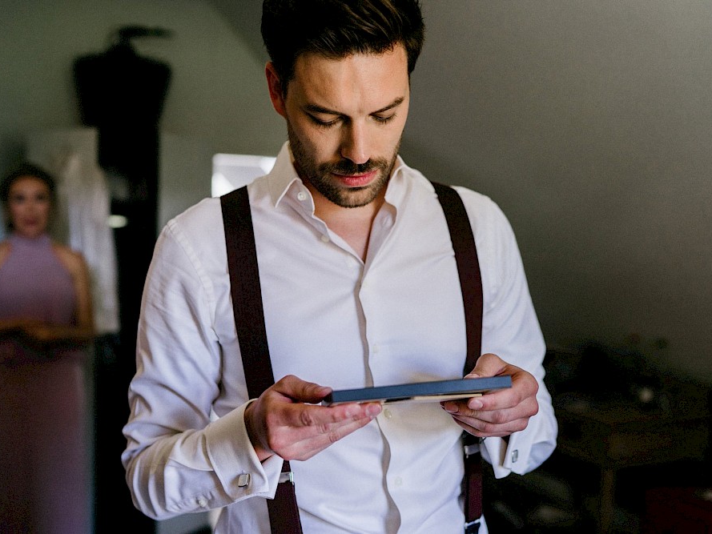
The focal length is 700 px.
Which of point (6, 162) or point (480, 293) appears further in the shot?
point (6, 162)

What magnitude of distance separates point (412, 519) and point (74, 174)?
4.17 ft

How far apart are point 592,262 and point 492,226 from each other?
0.40m

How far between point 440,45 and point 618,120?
47 cm

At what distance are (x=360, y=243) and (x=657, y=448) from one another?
0.82m

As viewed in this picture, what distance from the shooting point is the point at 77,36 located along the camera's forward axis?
1.86 m

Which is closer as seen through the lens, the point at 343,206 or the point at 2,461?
the point at 343,206

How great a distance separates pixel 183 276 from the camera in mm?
1224

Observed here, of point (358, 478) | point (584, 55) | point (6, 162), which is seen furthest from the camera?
point (6, 162)

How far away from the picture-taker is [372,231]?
1327 millimetres

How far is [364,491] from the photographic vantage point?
4.06ft

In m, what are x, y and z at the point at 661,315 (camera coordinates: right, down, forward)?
(0.66, 0.10, 1.53)

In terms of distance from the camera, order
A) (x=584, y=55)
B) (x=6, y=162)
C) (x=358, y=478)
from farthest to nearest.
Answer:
(x=6, y=162)
(x=584, y=55)
(x=358, y=478)

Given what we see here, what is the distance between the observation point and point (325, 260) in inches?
50.4

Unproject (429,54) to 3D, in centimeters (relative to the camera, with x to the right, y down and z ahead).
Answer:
(18, -52, 173)

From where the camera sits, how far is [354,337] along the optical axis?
1.26 meters

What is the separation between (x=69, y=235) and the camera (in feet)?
6.17

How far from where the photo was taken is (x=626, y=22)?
1432 mm

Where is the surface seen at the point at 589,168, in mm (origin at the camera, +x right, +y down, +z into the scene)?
(526, -222, 1593)

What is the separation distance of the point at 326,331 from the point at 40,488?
1.14 metres

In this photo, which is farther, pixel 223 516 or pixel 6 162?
pixel 6 162

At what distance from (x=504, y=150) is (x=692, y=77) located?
48cm

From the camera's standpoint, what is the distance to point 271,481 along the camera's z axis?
3.60ft
